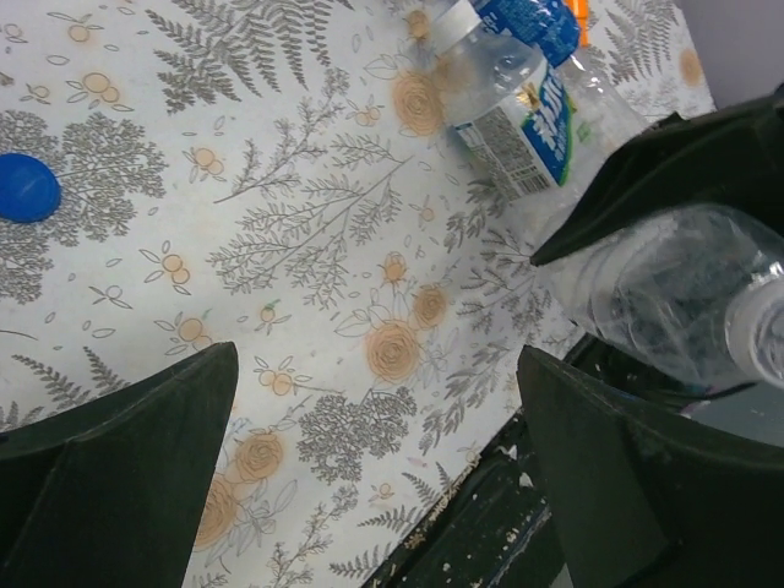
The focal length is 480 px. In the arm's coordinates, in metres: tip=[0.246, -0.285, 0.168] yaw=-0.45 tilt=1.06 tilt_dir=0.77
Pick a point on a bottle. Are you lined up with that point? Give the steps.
Bottle: pixel (681, 288)
Spot straight below the gripper: (247, 347)
Error right in the picture ~ 0.083 m
Error up in the picture ~ 0.023 m
Picture right, in the arm's axes = (cos(yaw), sin(yaw)) = (cos(-0.45), sin(-0.45)) = (0.900, -0.435)
Picture up, in the arm's axes = (-sin(yaw), cos(yaw)) = (0.435, 0.900)
Move = error right * picture right + error up * picture up = 0.083 * (0.900, -0.435) + 0.023 * (0.435, 0.900) = (0.085, -0.015) m
New position = tip + move = (0.246, -0.285) + (0.085, -0.015) = (0.331, -0.300) m
Distance to move = sqrt(0.085**2 + (-0.015)**2) = 0.086 m
Lined up (within 0.02 m)? 0.086 >= 0.02, so no
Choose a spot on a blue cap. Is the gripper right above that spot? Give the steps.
Blue cap: pixel (28, 183)
Spot straight below the gripper: (247, 347)
Error right in the picture ~ -0.106 m
Error up in the picture ~ 0.074 m
Picture right, in the arm's axes = (cos(yaw), sin(yaw)) = (cos(-0.45), sin(-0.45)) = (0.900, -0.435)
Picture up, in the arm's axes = (-sin(yaw), cos(yaw)) = (0.435, 0.900)
Move = error right * picture right + error up * picture up = -0.106 * (0.900, -0.435) + 0.074 * (0.435, 0.900) = (-0.063, 0.113) m
New position = tip + move = (0.246, -0.285) + (-0.063, 0.113) = (0.183, -0.172) m
Distance to move = sqrt((-0.063)**2 + 0.113**2) = 0.129 m
Lined up (within 0.02 m)? 0.129 >= 0.02, so no
